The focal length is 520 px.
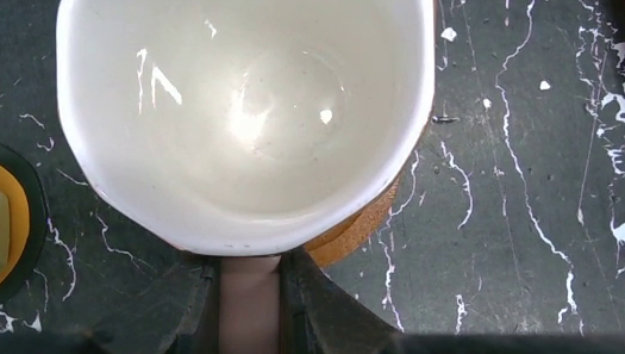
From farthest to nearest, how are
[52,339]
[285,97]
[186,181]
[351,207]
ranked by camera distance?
[285,97], [186,181], [351,207], [52,339]

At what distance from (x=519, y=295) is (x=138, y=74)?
0.198 meters

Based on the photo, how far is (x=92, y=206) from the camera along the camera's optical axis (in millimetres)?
238

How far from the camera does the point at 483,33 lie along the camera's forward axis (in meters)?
0.244

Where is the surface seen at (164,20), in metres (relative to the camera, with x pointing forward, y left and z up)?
(0.122, 0.036, 0.038)

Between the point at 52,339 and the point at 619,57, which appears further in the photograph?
the point at 619,57

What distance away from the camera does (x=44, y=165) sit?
0.779 feet

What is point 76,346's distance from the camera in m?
0.032

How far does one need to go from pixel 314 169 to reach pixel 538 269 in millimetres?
149

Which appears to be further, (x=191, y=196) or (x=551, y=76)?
(x=551, y=76)

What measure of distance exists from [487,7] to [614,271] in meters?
0.132

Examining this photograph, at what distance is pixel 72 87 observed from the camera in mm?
111

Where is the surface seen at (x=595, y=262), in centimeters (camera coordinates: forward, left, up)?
(24.4, -12.6, -3.9)

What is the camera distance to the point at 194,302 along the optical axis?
9.0 centimetres

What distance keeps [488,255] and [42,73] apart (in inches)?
8.98

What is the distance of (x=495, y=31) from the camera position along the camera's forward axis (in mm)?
244

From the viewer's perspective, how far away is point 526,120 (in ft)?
0.801

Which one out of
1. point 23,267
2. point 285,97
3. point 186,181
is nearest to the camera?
point 186,181

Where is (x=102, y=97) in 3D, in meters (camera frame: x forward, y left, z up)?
(0.115, 0.049, 0.018)

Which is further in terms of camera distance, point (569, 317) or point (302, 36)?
point (569, 317)

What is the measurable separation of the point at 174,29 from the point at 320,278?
0.228 feet

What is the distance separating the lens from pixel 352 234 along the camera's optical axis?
9.07 inches

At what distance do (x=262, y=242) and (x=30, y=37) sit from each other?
0.199 metres
